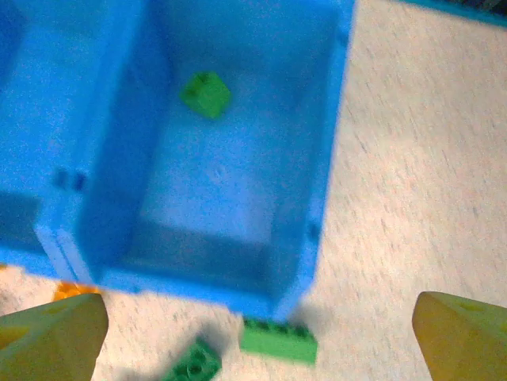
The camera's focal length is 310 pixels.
Would pushing the green brick located at (286, 341) to the right, as seen from the camera, move it toward the small green lego located at (204, 94)?
Answer:
no
If the arm must grab whichever item is horizontally nearer the left edge of the image, which does it take, the small green lego located at (204, 94) or the green brick located at (286, 341)?
Answer:
the small green lego
